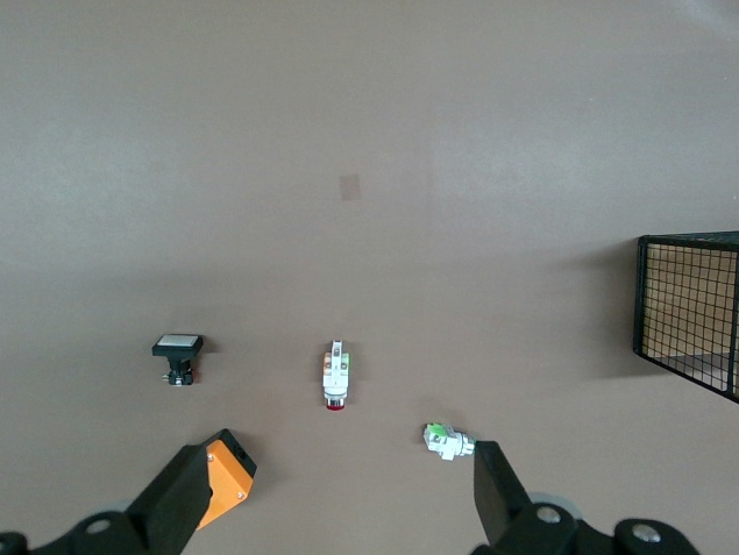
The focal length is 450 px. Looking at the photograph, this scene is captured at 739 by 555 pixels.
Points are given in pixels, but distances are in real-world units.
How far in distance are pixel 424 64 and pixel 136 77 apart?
32.9 cm

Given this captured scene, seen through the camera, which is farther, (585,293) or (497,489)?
(585,293)

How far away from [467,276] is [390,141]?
190mm

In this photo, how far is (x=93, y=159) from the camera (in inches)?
20.61

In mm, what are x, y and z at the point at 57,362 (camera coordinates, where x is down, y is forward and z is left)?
(105, 556, 387)

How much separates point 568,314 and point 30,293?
0.67m

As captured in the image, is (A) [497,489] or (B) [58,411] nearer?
(A) [497,489]

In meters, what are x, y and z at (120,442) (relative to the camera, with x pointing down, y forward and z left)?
(0.213, 0.575, 0.320)

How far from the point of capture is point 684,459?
62.0 centimetres

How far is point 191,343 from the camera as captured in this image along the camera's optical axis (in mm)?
535

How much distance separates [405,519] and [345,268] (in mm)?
357

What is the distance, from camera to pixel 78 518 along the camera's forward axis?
58.7 cm

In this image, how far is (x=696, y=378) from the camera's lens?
49.5 centimetres

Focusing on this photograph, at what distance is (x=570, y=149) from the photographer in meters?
0.55

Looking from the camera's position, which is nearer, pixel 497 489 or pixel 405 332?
pixel 497 489

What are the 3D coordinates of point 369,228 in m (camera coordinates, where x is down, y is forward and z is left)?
(-0.059, 0.551, 0.000)

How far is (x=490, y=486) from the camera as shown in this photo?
0.416 ft

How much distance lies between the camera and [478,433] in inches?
23.56

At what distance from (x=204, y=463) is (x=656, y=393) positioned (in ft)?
2.12

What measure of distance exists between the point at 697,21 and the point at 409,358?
534 mm

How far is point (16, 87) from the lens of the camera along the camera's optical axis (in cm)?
50.8
